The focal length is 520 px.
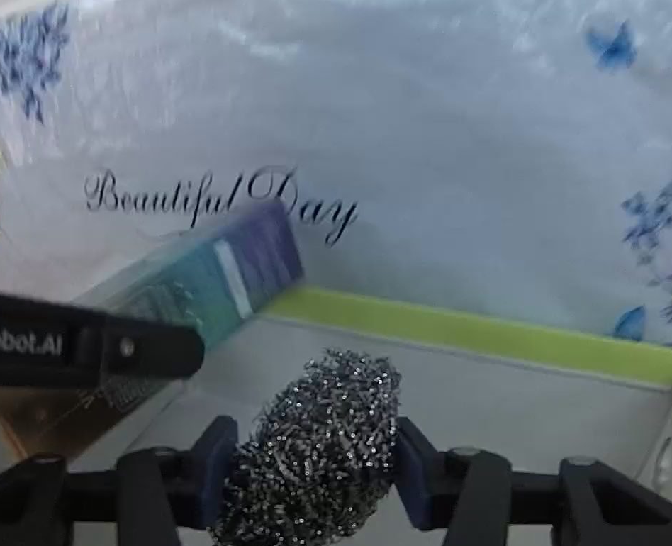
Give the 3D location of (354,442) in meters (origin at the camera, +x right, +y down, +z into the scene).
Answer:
(0.004, 0.040, 0.119)

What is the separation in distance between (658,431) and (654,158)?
11.7cm

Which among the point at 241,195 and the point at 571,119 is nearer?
the point at 571,119

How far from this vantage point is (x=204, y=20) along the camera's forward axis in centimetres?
21.8

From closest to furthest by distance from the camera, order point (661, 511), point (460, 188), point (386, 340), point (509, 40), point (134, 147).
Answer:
point (661, 511) < point (509, 40) < point (460, 188) < point (386, 340) < point (134, 147)

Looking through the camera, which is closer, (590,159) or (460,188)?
(590,159)

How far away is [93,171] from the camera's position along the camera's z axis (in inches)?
11.07

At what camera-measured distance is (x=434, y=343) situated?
22.8 centimetres

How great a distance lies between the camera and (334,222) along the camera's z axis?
9.40 inches

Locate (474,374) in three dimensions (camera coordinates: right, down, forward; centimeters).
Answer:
(6.2, 4.4, 22.5)

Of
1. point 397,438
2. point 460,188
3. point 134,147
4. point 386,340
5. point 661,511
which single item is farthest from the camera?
point 134,147

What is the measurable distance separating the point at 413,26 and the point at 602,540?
7.30 inches

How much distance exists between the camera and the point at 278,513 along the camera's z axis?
110 mm

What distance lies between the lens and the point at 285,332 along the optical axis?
0.848 ft

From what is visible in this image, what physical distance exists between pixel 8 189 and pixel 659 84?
38.5 centimetres

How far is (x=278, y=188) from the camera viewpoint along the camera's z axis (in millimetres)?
243

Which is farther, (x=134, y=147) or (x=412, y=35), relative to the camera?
(x=134, y=147)

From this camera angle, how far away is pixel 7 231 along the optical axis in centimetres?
34.0

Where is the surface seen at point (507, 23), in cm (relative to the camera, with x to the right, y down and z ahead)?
(6.5, -9.4, 17.5)

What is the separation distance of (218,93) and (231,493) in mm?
183

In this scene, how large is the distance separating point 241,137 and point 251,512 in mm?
176

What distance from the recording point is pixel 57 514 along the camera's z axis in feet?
0.22
